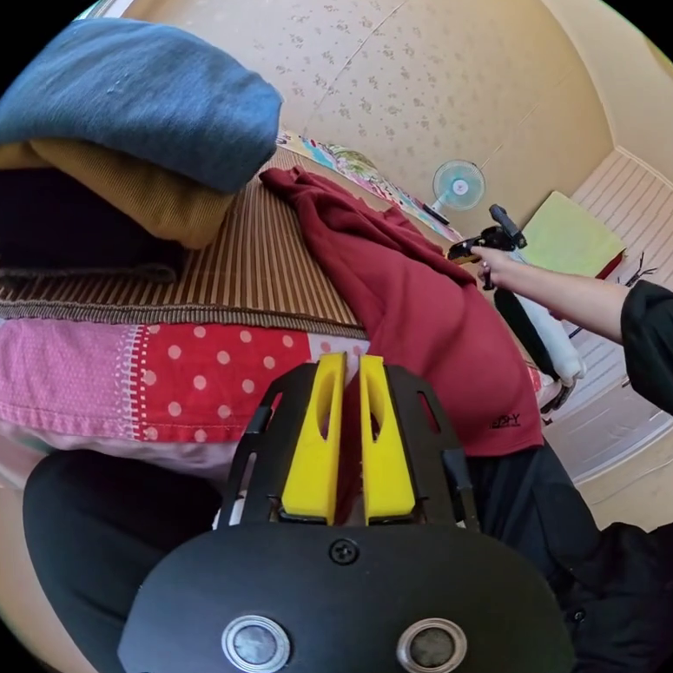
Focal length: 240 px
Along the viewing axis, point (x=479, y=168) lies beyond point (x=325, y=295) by 1.34 m.
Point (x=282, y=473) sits 0.07 m from the camera.
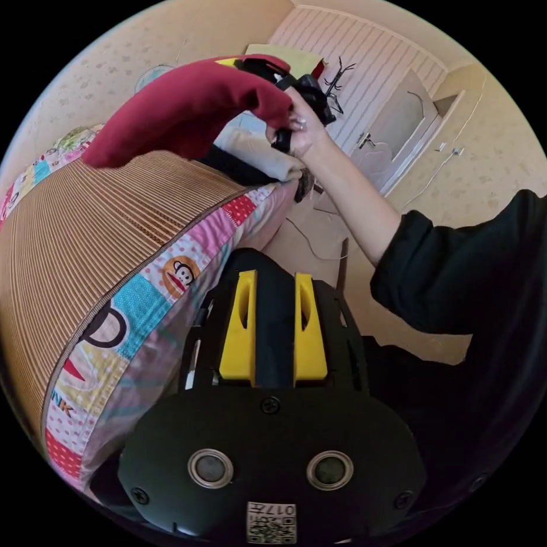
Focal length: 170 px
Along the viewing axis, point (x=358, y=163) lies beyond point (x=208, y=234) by 1.24 m.
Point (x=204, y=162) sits 0.47 m from the camera.
